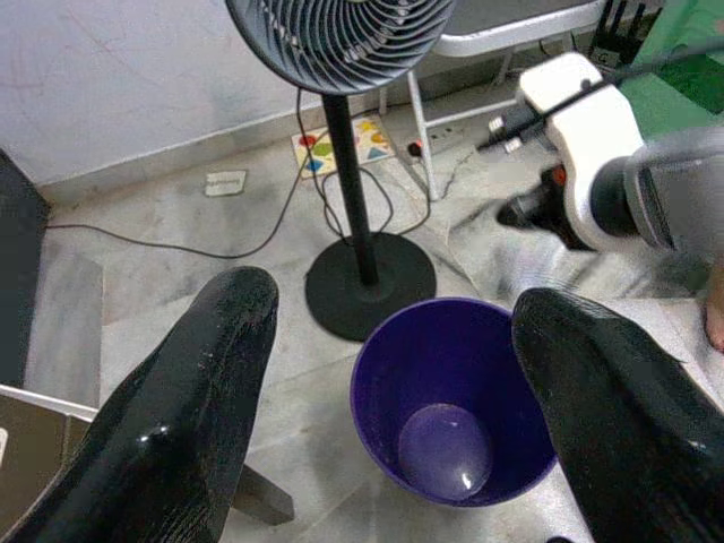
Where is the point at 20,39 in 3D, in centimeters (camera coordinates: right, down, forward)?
(-71.6, -48.1, 96.0)

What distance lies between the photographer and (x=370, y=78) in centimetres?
53.0

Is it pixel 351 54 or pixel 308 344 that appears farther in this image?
pixel 308 344

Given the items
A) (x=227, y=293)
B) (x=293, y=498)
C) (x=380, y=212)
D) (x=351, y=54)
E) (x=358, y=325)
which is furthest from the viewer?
(x=380, y=212)

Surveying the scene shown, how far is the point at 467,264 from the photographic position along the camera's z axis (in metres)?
1.023

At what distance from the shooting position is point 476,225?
1.085 m

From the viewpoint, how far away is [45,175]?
116.7cm

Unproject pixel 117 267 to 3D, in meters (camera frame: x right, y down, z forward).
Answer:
(-0.585, -0.007, 1.085)

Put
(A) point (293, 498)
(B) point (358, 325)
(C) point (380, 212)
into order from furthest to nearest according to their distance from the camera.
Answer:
1. (C) point (380, 212)
2. (B) point (358, 325)
3. (A) point (293, 498)

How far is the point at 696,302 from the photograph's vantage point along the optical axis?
0.954 metres

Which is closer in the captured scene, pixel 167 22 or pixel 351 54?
pixel 351 54

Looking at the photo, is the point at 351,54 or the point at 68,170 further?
the point at 68,170

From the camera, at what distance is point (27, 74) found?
100.6 centimetres

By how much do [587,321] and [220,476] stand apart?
65 millimetres

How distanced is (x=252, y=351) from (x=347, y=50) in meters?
0.503

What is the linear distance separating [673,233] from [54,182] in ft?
4.457

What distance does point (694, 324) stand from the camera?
0.925 meters

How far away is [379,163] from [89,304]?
773 mm

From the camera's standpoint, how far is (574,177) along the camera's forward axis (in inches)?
11.26

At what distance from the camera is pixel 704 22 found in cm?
89.9

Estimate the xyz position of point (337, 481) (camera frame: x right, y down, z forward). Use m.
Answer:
(-0.048, 0.362, 0.792)

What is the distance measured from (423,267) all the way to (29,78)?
3.143 ft

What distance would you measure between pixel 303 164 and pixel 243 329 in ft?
4.008
